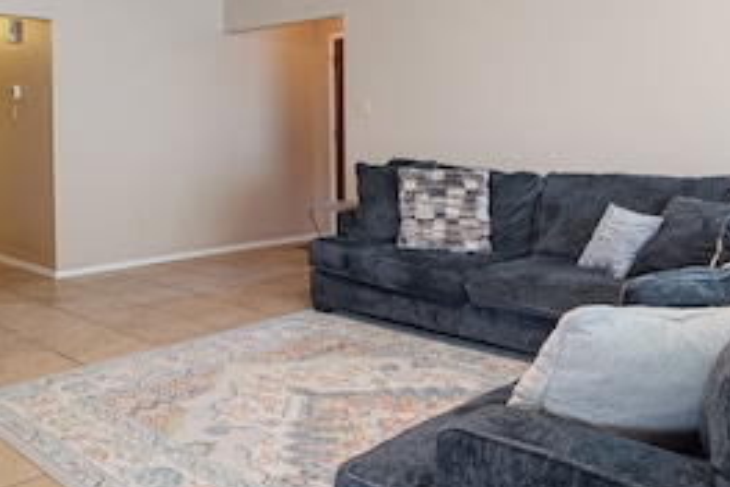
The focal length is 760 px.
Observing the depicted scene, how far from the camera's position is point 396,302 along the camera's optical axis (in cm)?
422

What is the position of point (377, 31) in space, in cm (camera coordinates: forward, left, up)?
(529, -6, 151)

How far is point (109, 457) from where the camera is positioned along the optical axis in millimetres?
2588

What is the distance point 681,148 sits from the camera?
418 cm

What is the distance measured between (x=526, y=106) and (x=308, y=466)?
2.84 metres

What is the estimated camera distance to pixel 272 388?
328 cm

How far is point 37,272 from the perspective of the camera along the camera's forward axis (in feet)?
18.1

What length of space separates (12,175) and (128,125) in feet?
3.43

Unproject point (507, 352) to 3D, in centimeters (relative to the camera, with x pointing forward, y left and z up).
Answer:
(385, -64, -49)

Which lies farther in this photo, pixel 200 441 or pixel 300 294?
pixel 300 294

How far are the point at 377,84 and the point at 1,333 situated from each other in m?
2.96

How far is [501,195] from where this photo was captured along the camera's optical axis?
447cm

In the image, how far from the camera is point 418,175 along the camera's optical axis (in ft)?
14.8

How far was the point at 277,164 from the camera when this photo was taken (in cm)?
697

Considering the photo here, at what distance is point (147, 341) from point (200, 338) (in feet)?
0.89

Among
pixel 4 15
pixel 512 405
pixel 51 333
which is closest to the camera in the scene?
pixel 512 405

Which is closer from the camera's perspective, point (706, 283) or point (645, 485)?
point (645, 485)

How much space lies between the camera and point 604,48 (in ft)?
14.2

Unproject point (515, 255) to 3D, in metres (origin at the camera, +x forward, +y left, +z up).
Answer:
(4.30, -0.78, -0.04)

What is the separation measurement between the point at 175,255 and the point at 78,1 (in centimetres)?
217

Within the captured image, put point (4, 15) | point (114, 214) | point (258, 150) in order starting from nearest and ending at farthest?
point (4, 15) → point (114, 214) → point (258, 150)

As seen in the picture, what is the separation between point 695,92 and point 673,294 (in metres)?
2.78

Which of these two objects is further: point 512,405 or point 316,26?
point 316,26
